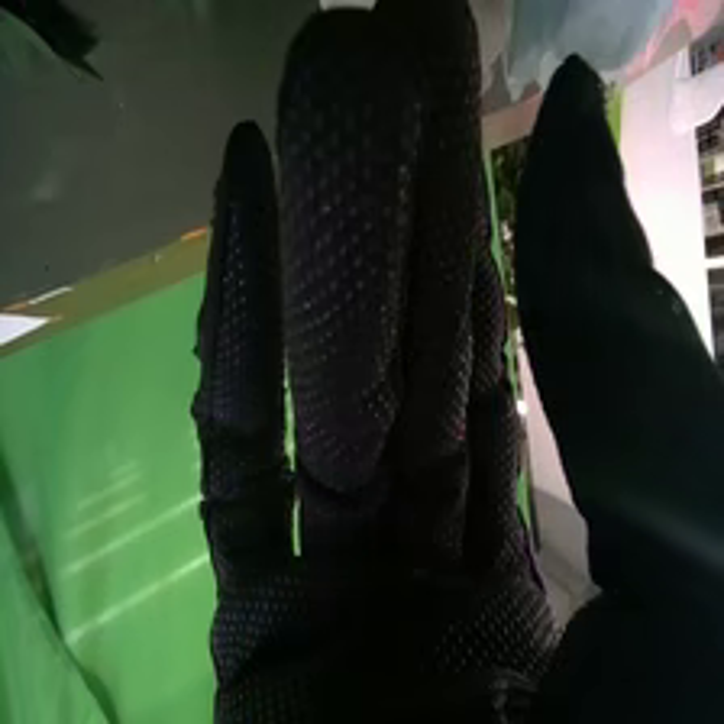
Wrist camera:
**Question:** camera to point (673, 85) distance pls
[metres] Tell me briefly.
**Answer:** The distance between the lens and point (673, 85) is 1.954 meters.

**Question:** camera to point (21, 483) distance pls
[metres] Tell me briefly.
**Answer:** The distance between the lens and point (21, 483) is 1.053 meters.

**Question:** camera to point (114, 134) distance pls
[metres] Tell me briefly.
**Answer:** The distance between the lens and point (114, 134) is 0.144 meters.

